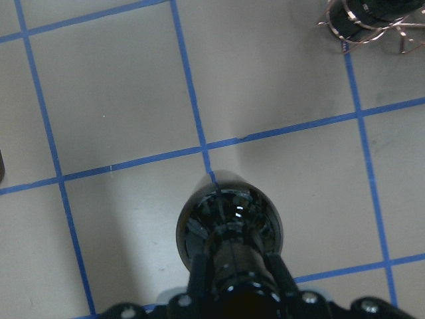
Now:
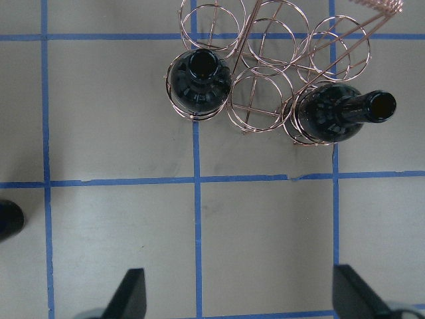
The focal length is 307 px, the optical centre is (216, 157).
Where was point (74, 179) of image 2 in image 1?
[230, 138]
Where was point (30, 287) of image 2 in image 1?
hidden
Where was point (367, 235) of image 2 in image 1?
out of view
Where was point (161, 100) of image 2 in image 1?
[305, 36]
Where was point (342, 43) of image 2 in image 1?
out of view
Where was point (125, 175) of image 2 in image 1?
[281, 124]
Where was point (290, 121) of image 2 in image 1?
out of view
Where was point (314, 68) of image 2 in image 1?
out of view
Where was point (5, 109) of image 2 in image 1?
[149, 80]
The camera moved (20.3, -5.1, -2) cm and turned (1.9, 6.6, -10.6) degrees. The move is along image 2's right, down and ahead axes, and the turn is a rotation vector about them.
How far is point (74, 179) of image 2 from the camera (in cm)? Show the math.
Same point in image 1: (230, 138)
Lens distortion: small
Corrected for the turn = (230, 138) rotated by (-1.9, -6.6, 10.6) degrees = (197, 148)
Disparity in x = 197 - 74 = 123 px
Pixels from centre = 197 - 216 = -19 px
Depth = (focal length * move right - pixels from centre * move ahead) / disparity = (307 * 20.3 - (-19) * (-2)) / 123 = (6232.1 - 38) / 123 = 6194.1 / 123 = 50.4 cm
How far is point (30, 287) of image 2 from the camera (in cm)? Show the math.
Same point in image 1: hidden, so can't triangulate
Depth: about 50.1 cm
